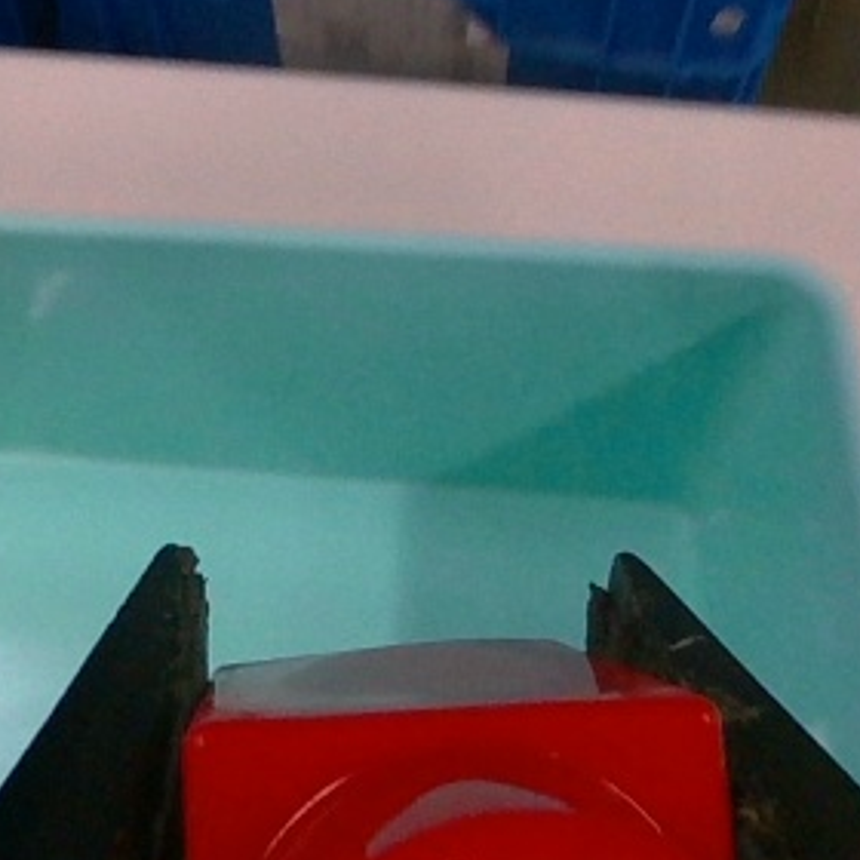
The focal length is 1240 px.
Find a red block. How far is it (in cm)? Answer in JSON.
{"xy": [465, 833], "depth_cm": 6.5}
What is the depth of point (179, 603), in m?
0.09
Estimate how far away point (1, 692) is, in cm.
31.0
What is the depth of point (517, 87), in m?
0.49
